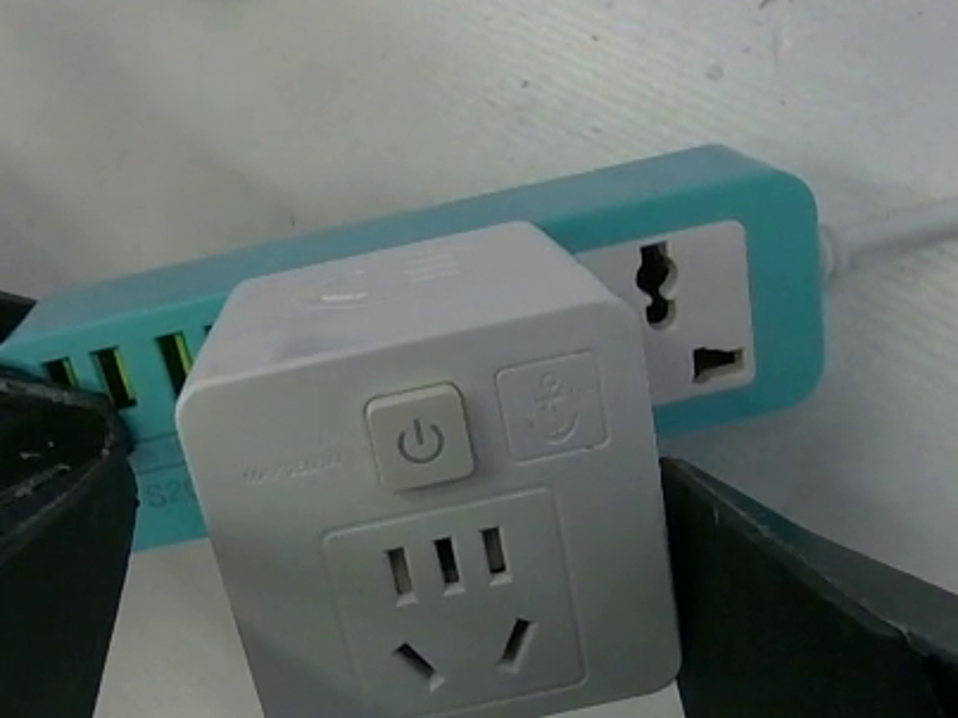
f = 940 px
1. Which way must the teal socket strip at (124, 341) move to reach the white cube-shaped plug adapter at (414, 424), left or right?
Right
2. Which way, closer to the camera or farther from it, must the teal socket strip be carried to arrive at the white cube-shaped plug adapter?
Closer
